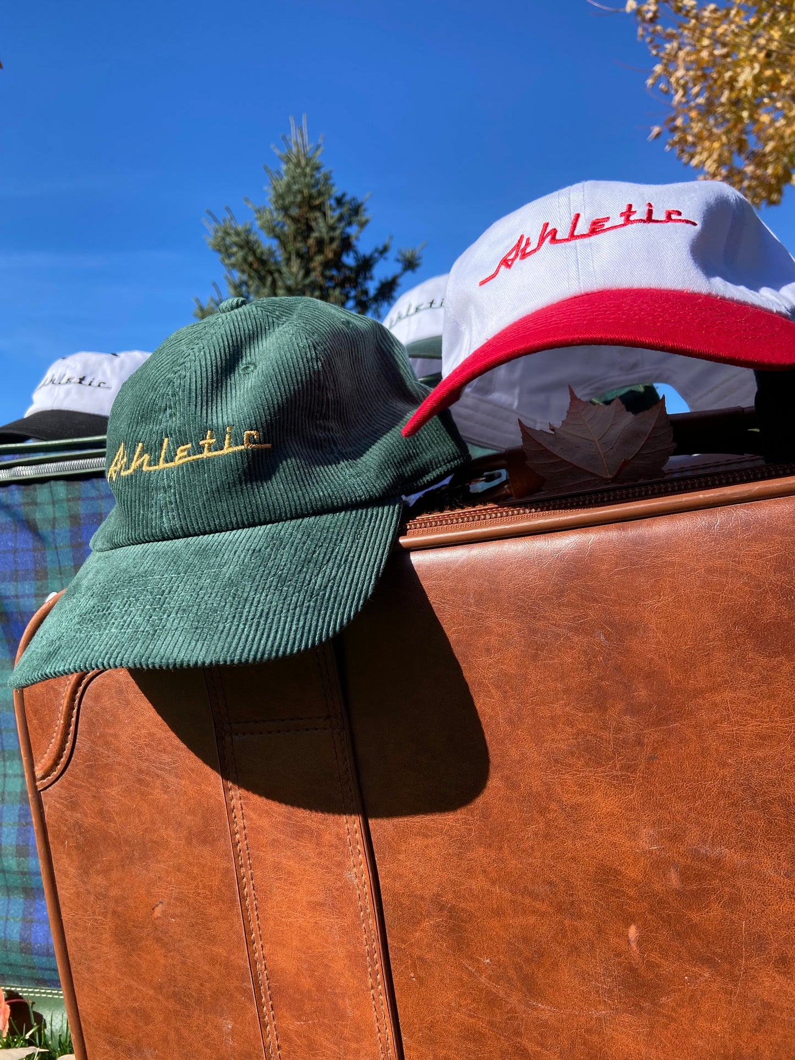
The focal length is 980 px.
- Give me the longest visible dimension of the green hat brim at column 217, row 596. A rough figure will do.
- 18 cm
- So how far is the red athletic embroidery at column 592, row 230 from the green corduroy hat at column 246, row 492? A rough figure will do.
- 22 cm
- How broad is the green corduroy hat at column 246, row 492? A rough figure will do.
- 16 cm
